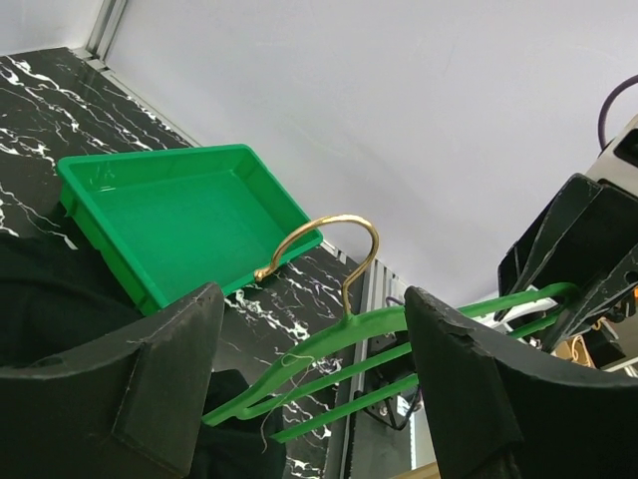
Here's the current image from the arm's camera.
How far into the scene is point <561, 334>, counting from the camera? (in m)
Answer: ~0.270 meters.
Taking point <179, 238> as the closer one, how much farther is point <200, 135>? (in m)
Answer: ~0.257 meters.
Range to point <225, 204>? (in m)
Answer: ~0.710 meters.
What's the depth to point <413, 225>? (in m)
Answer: ~0.882 meters.
